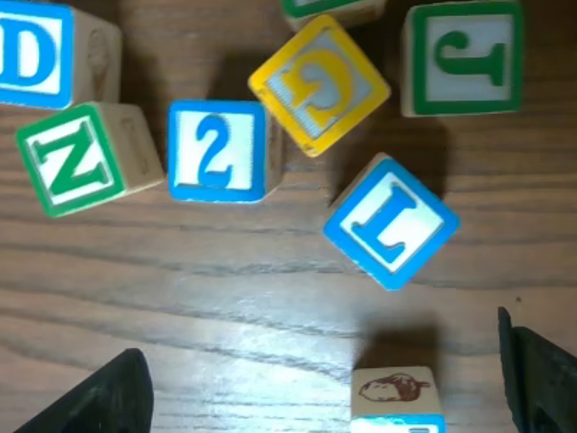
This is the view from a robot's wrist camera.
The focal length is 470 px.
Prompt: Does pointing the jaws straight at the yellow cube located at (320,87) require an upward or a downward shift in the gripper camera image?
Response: Shift up.

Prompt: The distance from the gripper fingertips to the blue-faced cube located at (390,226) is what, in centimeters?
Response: About 5.7 centimetres.

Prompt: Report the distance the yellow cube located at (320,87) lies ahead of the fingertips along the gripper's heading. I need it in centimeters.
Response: Approx. 6.4 centimetres.

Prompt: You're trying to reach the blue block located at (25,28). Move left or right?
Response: Left, I think.

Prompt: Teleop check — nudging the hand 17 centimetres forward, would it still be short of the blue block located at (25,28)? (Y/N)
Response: N.

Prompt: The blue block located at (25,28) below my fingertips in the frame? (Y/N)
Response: N.

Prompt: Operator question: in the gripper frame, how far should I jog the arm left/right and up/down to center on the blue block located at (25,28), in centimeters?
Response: Go 8.6 centimetres to the left and 6.3 centimetres up.

